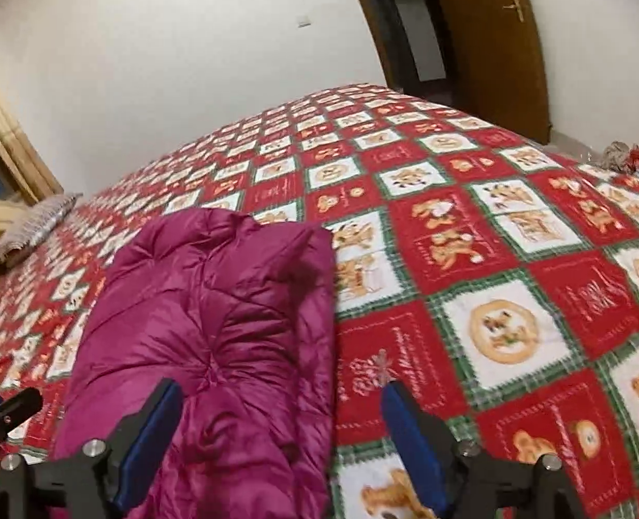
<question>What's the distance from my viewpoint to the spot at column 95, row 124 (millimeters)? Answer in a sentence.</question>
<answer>Seen from the camera, the spot at column 95, row 124 lies at a depth of 1621 millimeters.</answer>
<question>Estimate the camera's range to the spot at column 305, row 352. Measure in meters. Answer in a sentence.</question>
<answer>From the lens, the spot at column 305, row 352 is about 0.194 meters away.</answer>
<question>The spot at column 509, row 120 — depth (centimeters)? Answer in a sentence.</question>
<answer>The distance between the lens and the spot at column 509, row 120 is 200.5 centimeters.</answer>
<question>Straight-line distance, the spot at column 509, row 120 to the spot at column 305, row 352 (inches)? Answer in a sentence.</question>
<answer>The estimated distance from the spot at column 305, row 352 to the spot at column 509, row 120 is 103.1 inches.</answer>
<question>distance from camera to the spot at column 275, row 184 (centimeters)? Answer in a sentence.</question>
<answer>From where the picture was taken, the spot at column 275, row 184 is about 50.3 centimeters away.</answer>
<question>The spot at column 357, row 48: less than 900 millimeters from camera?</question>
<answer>Nope.</answer>
